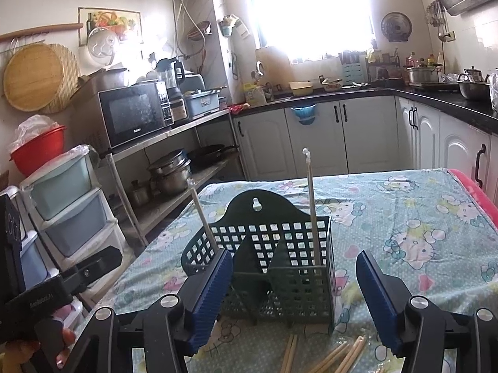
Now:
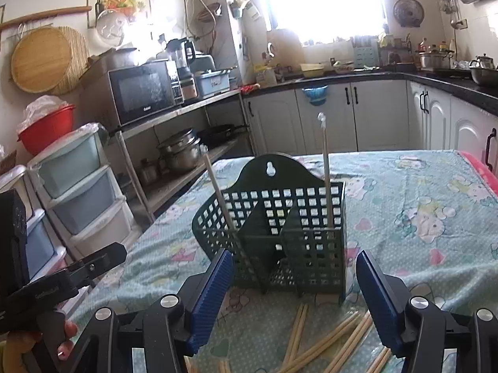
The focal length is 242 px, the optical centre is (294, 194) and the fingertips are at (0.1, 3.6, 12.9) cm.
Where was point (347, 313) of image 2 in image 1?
[336, 343]
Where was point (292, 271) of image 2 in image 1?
[281, 303]
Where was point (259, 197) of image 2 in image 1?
[246, 231]
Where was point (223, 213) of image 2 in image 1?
[212, 246]
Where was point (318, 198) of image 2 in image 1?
[305, 232]
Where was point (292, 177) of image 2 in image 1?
[278, 212]
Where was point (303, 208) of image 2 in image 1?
[290, 242]
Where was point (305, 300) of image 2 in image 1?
[294, 330]
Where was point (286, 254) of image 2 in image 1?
[274, 289]
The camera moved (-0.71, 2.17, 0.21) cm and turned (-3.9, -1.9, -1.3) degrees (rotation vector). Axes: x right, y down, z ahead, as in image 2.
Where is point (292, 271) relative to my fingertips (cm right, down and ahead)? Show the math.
Match in image 1: (281, 303)
Lens distortion: too large to triangulate
Depth ~ 27.0 cm
Right of the camera ~ -0.2 cm
Down from the camera ~ 8.9 cm
From the fingertips = (right, down, depth) - fingertips = (-0.2, 8.9, 27.0) - (0.1, 3.6, 12.9) = (-0.3, 5.3, 14.1) cm
Between the fingers? no
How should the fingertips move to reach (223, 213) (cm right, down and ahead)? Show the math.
Match in image 1: (212, 246)
Lens distortion: too large to triangulate
Depth ~ 31.9 cm
Right of the camera ~ -9.6 cm
Down from the camera ~ 2.6 cm
From the fingertips = (right, down, depth) - fingertips = (-9.6, 2.6, 31.9) - (0.1, 3.6, 12.9) = (-9.7, -1.0, 19.0) cm
Between the fingers? no
